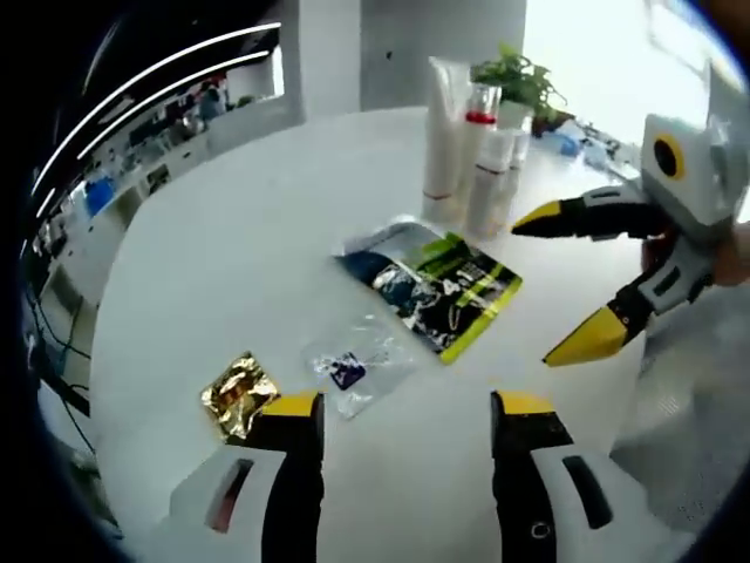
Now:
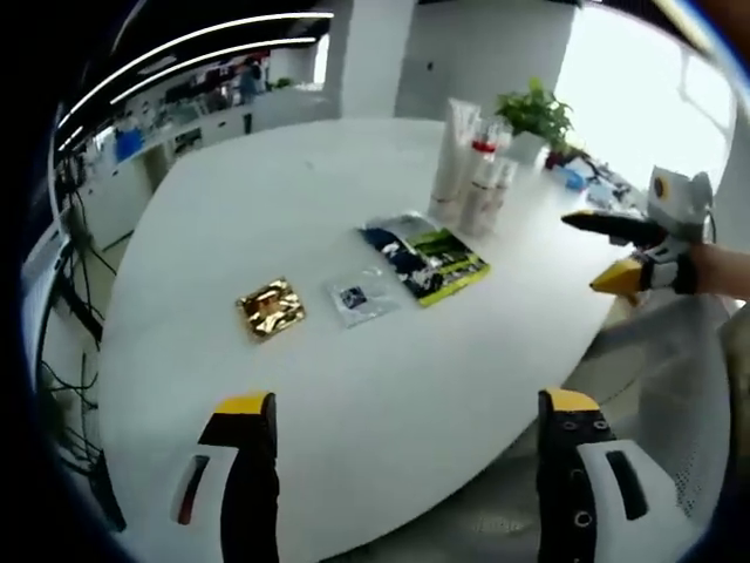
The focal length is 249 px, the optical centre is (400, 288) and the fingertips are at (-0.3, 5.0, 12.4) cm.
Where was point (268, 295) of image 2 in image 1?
[235, 382]
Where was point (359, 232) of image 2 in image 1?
[338, 262]
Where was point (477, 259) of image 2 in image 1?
[502, 271]
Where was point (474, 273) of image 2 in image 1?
[502, 294]
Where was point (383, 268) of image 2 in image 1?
[381, 311]
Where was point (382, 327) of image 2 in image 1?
[394, 411]
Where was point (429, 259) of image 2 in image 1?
[441, 285]
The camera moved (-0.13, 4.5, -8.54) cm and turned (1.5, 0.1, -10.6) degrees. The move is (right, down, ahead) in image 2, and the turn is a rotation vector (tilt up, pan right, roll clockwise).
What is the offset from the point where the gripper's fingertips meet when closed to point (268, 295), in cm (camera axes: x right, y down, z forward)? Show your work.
Same point in image 1: (235, 382)
Lens distortion: too large to triangulate
Depth by eye ≈ 23.8 cm
Right of the camera ≈ -14.0 cm
Down from the camera ≈ 0.7 cm
Offset = (right, down, depth) - fingertips = (-14.0, 0.7, 23.8) - (-0.3, 5.0, 12.4) = (-13.7, -4.3, 11.4) cm
Would the fingertips close on that exact spot? no
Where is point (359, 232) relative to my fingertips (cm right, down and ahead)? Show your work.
Same point in image 1: (338, 262)
Lens distortion: small
Corrected for the turn = (338, 262) rotated by (-1.5, -0.1, 10.6) degrees = (343, 258)
Shift in y = 258 - 232 = 26 px
Pixels from centre = 258 - 288 = -30 px
Depth = (focal length × move down - pixels from centre × move ahead) / shift = (249 × 4.5 - (-30) × (-8.54)) / 26 = (1120.5 - 256.2) / 26 = 864.3 / 26 = 33.2 cm
Right of the camera ≈ -5.6 cm
Down from the camera ≈ -7.6 cm
Offset = (right, down, depth) - fingertips = (-5.6, -7.6, 33.2) - (-0.3, 5.0, 12.4) = (-5.3, -12.6, 20.8) cm
Would the fingertips close on that exact spot? no
